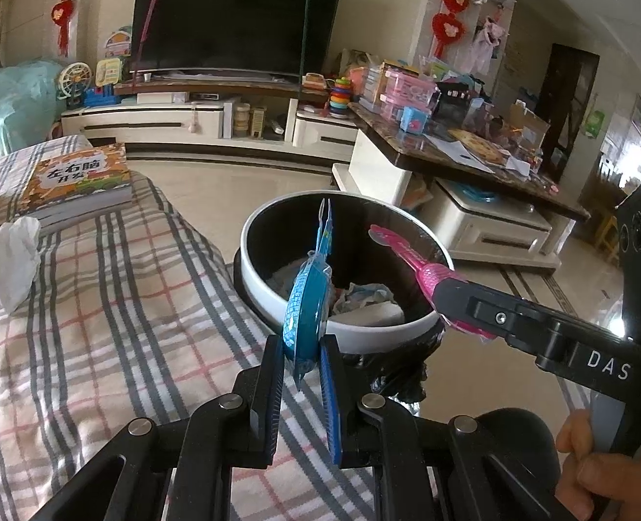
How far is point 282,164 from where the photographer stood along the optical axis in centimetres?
164.6

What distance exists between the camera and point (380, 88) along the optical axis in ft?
3.529

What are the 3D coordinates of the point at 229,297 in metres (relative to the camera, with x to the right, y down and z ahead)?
(-0.068, 0.027, 0.215)

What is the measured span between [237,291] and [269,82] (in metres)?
1.606

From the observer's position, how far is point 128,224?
263mm

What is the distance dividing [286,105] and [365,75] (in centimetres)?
55.8

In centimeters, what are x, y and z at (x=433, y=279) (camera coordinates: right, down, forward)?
(6.4, 1.0, 16.1)

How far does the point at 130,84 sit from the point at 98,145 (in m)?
0.439

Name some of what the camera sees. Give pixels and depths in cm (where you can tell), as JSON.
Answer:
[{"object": "trash bin", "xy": [283, 295]}, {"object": "bed", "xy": [78, 324], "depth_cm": 17.2}, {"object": "crumpled tissue", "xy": [8, 260]}, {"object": "blue package", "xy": [308, 309], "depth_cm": 11.6}]

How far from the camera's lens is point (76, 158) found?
0.321 meters

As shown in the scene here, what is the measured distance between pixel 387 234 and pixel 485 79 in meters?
2.152

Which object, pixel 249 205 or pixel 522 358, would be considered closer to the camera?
pixel 522 358

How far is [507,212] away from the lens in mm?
1071

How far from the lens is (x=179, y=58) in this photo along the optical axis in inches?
51.46

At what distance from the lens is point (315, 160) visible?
1667mm

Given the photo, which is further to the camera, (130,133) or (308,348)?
(130,133)

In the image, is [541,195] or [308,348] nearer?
[308,348]

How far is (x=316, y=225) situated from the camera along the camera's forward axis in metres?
0.354
